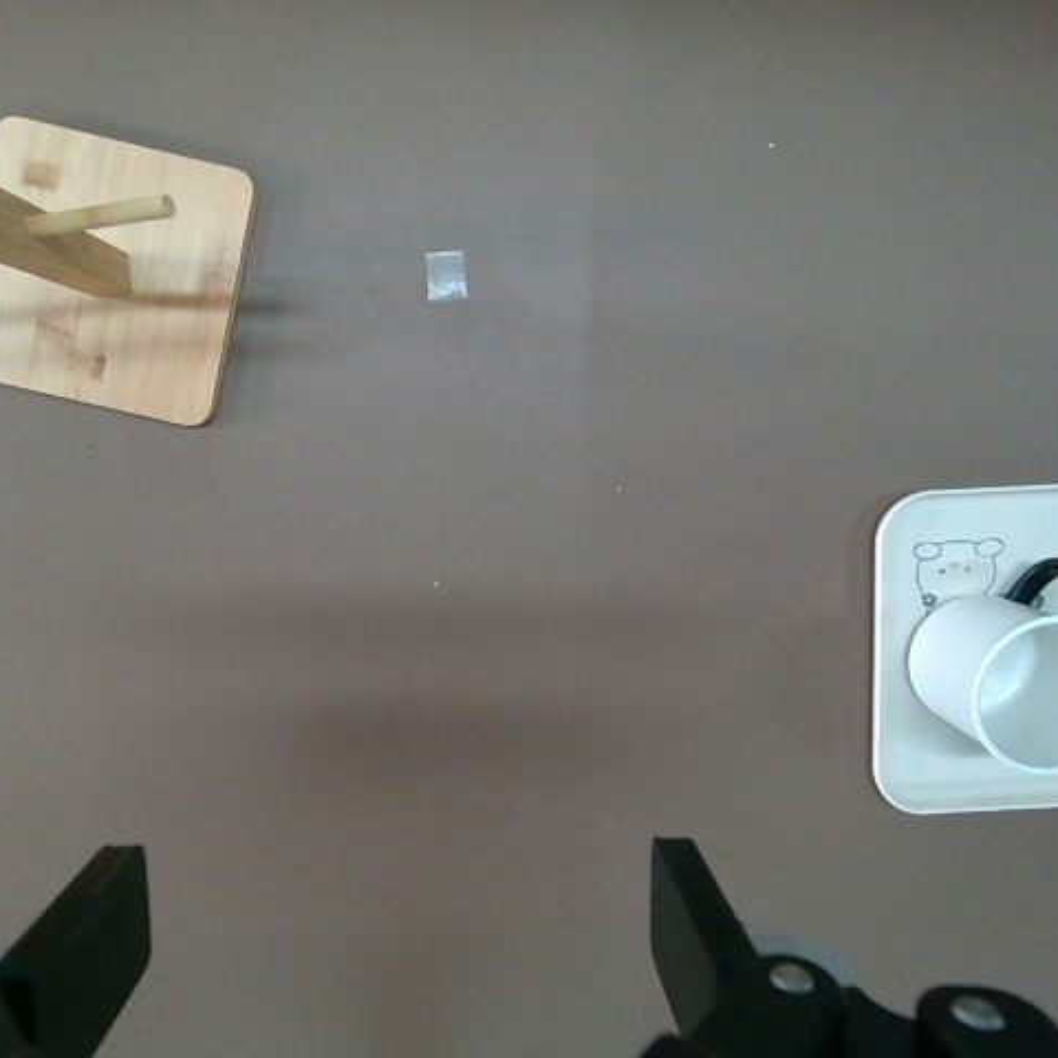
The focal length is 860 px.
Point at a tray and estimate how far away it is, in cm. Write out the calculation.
Position in the image: (964, 541)
Endpoints: (1015, 488), (1015, 807)
Size in the image = 807 − 488 = 319 px
Real size ≈ 21.7 cm
Depth = focal length × real size ÷ size in the image = 860 × 21.7 ÷ 319 = 58.5 cm
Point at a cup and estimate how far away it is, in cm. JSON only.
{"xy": [1028, 682], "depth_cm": 54.8}
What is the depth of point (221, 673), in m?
0.56
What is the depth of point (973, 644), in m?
0.50
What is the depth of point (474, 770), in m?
0.57
